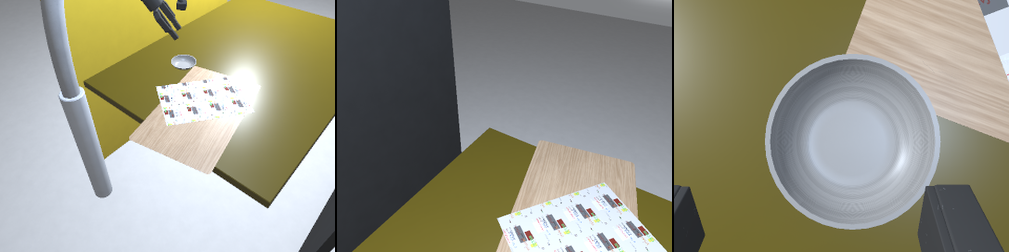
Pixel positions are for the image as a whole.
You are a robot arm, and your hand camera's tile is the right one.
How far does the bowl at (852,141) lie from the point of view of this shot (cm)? 23 cm
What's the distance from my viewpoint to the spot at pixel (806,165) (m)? 0.22 m
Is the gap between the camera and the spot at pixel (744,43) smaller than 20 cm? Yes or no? No
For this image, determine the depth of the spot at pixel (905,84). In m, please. 0.21 m
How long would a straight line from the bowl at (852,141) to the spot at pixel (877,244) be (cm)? 7 cm
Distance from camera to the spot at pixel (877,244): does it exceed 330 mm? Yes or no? No
